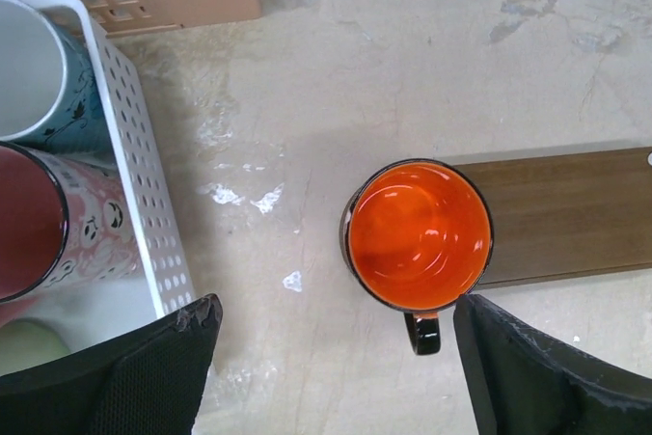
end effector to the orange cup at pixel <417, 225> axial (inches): 6
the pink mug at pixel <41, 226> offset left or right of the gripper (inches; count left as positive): +9
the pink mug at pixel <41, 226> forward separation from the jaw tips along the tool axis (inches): 5
